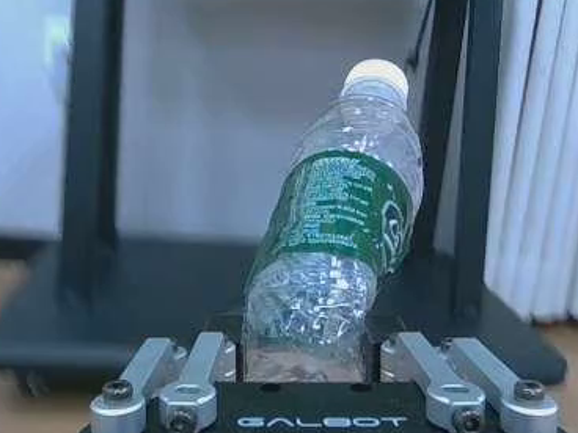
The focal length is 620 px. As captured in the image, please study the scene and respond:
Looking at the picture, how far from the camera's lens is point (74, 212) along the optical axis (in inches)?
30.12

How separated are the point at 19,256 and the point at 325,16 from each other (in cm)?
68.5

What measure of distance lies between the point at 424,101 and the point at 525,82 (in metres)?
0.153

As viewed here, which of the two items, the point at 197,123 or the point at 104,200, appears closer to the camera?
the point at 104,200

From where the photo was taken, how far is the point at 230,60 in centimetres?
104.0

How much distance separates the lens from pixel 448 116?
97.3 centimetres

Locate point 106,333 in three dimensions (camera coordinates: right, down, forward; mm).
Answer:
(-213, 135, 714)

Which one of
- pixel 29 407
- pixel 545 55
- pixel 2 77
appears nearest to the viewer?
pixel 29 407

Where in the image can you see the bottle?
[329,232]

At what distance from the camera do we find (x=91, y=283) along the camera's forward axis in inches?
30.93

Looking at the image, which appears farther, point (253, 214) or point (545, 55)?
point (253, 214)

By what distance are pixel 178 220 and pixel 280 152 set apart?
22.0 cm

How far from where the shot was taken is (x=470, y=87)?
81.9 cm

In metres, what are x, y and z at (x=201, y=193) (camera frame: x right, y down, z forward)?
(-0.157, -0.042, 1.098)

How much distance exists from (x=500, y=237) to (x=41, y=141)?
787 millimetres

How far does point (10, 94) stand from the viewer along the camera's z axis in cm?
102.6

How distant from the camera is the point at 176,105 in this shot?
1054 mm

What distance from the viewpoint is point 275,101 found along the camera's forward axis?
1066 millimetres
